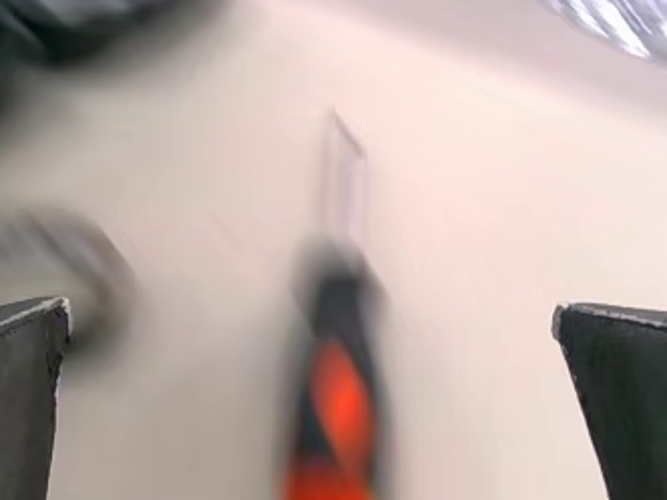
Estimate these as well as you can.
the point at 73,209 depth from viewpoint (centimetres): 23.3
camera range to the screwdriver at 334,406 (centimetres): 18.6
Distance (the point at 322,252, the point at 571,23) (centimetres): 27.4
the point at 571,23 depth from viewpoint (centimetres): 44.6
the point at 322,252 camera range (centimetres): 23.9
